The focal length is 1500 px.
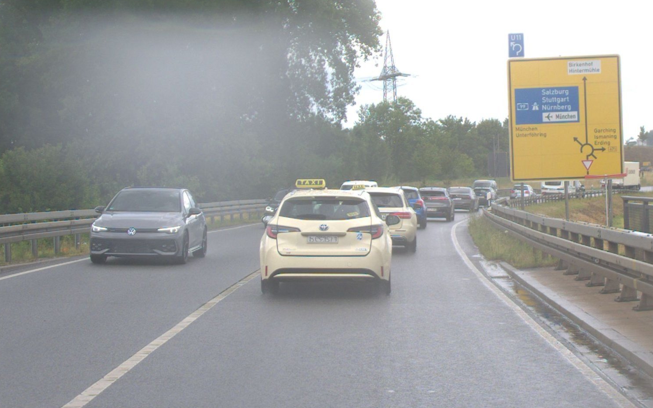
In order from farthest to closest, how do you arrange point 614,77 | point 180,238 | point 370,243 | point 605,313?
point 614,77
point 180,238
point 370,243
point 605,313

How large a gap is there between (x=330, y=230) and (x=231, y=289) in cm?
288

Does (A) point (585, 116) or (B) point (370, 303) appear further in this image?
(A) point (585, 116)

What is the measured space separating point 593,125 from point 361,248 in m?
36.2

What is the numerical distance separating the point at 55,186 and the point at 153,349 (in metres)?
31.2

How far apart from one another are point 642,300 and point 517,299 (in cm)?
280

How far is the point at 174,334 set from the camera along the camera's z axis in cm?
1520

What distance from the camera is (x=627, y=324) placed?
15.5m

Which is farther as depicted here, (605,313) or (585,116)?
(585,116)

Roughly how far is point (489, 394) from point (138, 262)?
59.5 feet

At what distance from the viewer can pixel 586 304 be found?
712 inches

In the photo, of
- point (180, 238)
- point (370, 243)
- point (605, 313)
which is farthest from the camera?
point (180, 238)

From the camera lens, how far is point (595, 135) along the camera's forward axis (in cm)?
5402

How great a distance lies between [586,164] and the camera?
54.1m

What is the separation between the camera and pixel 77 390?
36.6 ft

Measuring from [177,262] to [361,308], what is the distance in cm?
1086

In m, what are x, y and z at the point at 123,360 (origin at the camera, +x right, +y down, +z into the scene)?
(-1.74, 1.33, 12.84)

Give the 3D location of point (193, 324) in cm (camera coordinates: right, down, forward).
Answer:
(-145, 130, 1628)

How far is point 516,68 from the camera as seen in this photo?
54.2 meters

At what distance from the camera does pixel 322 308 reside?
726 inches

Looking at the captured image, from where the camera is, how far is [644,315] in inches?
641

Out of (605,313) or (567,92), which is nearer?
(605,313)

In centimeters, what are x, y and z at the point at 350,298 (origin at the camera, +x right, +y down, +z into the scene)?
(32, 123, 1968)
